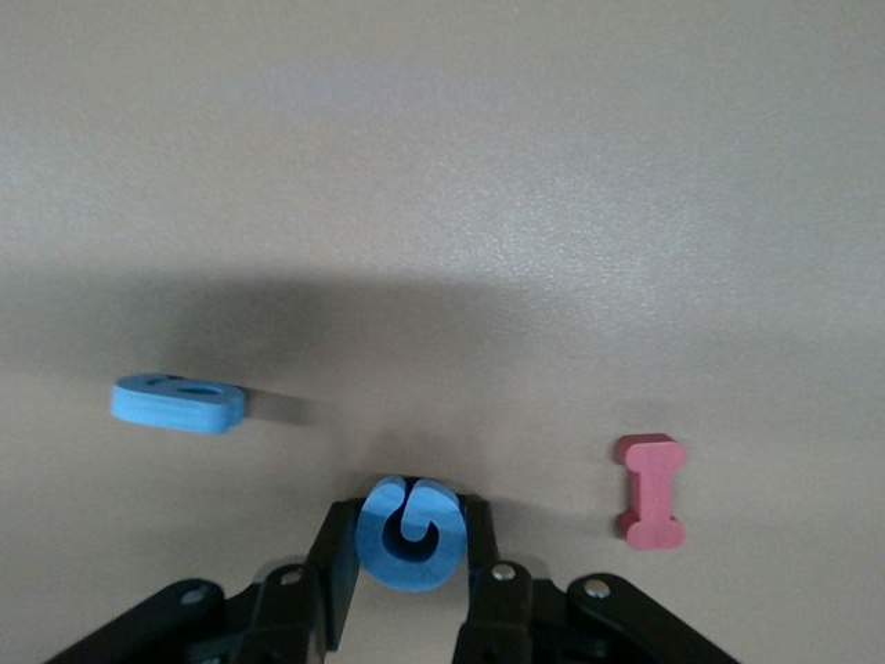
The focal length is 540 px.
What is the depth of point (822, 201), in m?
0.15
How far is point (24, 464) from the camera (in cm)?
15.3
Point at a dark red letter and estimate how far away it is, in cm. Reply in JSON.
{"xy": [650, 490], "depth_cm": 15.2}
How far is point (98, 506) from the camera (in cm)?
15.5
